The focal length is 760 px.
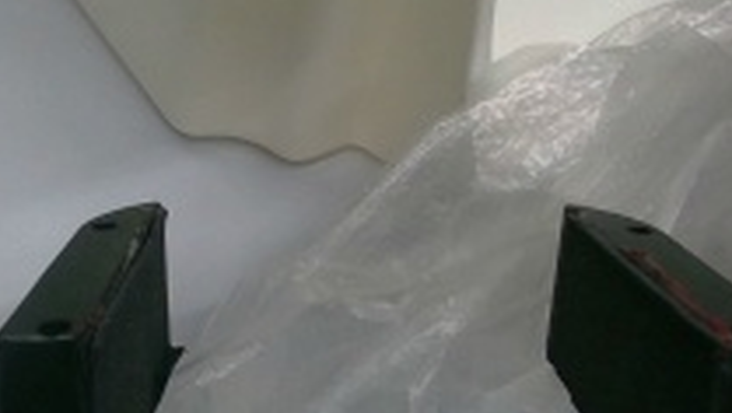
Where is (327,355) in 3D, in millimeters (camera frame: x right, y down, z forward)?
(-6, 21, 106)

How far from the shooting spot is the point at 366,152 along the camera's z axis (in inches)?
5.91

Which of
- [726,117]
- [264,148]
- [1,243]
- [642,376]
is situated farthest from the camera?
[726,117]

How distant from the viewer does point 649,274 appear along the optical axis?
0.277 ft

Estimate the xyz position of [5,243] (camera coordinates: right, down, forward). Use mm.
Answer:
(-61, 6, 122)

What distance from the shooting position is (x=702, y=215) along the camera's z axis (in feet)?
0.551

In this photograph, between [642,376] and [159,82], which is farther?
[159,82]

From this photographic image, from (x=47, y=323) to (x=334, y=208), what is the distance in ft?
0.259

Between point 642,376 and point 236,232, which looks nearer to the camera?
point 642,376

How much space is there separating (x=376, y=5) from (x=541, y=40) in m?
0.086

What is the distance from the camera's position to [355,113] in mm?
140

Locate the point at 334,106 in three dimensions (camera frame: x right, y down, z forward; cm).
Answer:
(-0.6, -1.8, 13.6)

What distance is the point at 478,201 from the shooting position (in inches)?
5.70

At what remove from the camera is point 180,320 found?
0.351 feet

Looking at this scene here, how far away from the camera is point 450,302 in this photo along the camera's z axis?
0.122m

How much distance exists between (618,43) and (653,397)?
131mm

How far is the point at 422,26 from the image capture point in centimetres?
11.7

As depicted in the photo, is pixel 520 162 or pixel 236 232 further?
pixel 520 162

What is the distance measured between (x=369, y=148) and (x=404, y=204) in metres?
0.015

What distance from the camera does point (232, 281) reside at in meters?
0.124

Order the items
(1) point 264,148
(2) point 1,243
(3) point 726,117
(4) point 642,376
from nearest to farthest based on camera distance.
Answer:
(4) point 642,376 → (2) point 1,243 → (1) point 264,148 → (3) point 726,117

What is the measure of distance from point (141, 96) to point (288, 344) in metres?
0.069

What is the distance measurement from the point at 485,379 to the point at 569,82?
93mm
